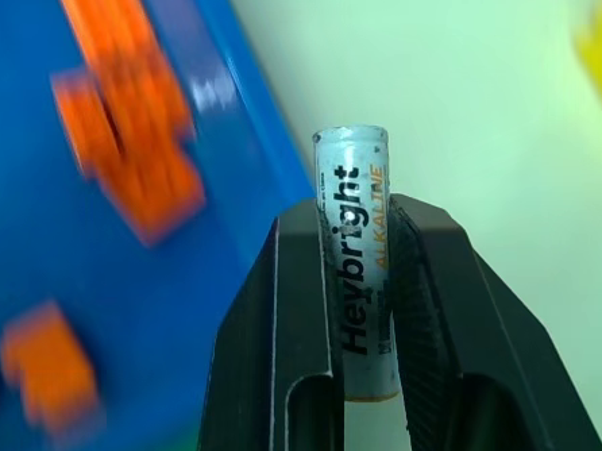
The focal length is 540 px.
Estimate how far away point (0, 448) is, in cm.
16.8
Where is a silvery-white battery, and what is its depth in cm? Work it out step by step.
Position in the image: (357, 255)
Endpoints: (349, 127), (363, 401)
Size in the image = sqrt((363 - 349)^2 + (401 - 127)^2) = 274 px
Real size: about 4.4 cm
Distance from the camera = focal length * real size / size in the image = 540 * 4.4 / 274 = 8.7 cm
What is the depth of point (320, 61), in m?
0.264
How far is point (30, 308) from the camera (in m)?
0.186
